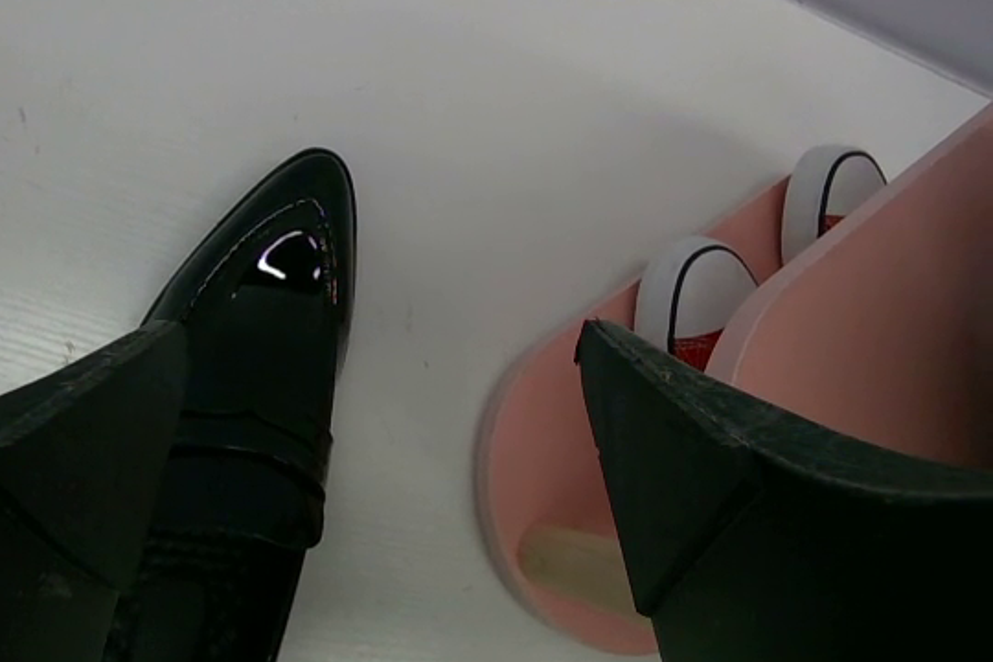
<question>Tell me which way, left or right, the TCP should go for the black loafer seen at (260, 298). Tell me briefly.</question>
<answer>Left, I think.</answer>
